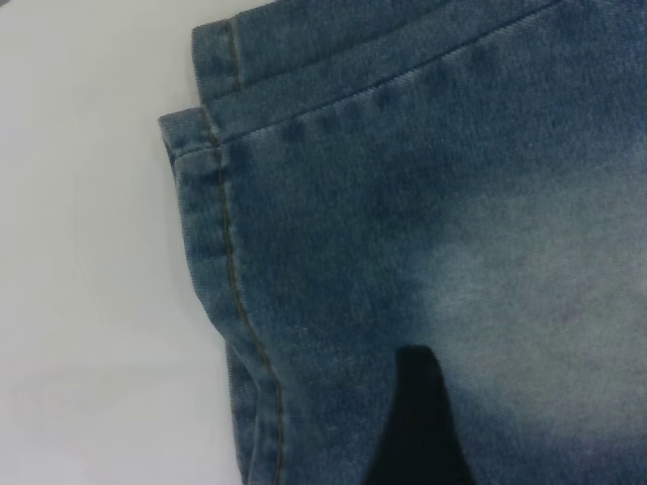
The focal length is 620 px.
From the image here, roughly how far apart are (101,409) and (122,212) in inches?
2.82

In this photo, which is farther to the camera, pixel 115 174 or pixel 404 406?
pixel 115 174

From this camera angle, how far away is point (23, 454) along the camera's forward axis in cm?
22.6

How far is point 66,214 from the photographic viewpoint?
9.23 inches

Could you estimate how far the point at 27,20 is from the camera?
0.805ft

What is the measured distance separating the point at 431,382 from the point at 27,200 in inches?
7.36

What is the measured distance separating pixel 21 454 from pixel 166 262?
8.7 cm

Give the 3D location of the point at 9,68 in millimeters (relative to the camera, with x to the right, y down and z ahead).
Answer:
(-125, -71, 244)

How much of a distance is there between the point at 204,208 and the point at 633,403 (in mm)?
155

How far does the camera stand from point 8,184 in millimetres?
240

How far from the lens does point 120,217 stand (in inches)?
9.08

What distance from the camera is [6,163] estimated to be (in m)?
0.241

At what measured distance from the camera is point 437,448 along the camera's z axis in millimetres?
92

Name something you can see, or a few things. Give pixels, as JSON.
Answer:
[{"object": "leg hem", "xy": [218, 203]}]

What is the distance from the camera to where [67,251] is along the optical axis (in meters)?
0.233

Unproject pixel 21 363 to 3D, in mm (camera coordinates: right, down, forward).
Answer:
(-114, 42, 231)
